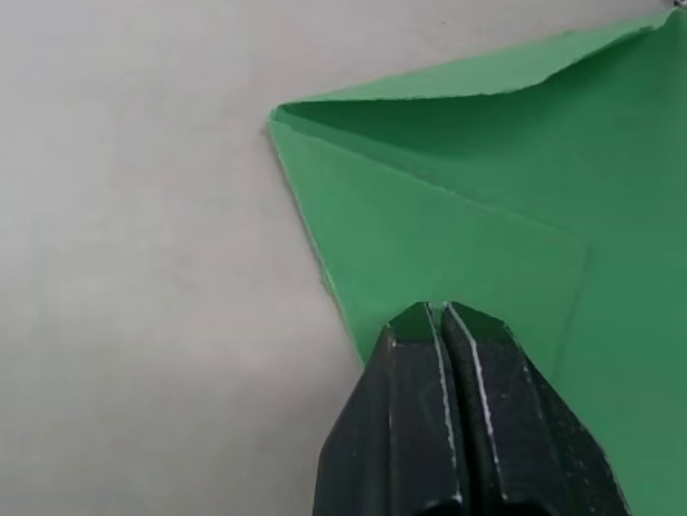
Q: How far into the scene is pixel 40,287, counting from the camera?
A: 10.3 cm
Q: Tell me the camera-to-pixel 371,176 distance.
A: 11.3 cm
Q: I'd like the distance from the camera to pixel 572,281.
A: 10.4 cm
